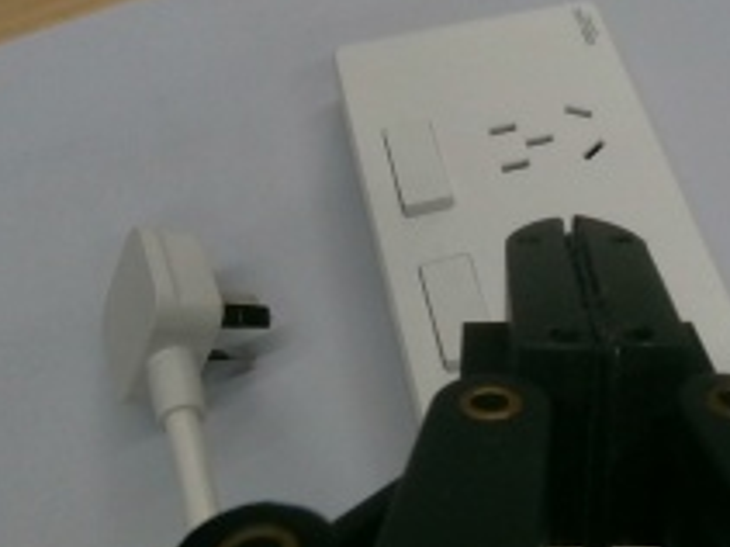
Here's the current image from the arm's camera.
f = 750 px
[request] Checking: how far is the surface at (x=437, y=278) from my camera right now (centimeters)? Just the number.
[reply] 19.3
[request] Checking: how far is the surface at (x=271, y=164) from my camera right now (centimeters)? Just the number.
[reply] 24.4
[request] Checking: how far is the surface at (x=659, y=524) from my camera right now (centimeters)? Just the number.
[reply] 7.7
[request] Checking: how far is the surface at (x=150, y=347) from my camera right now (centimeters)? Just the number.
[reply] 18.5
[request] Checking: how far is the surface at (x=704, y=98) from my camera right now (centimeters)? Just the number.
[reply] 23.7
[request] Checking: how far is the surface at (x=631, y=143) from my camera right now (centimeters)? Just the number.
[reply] 20.5
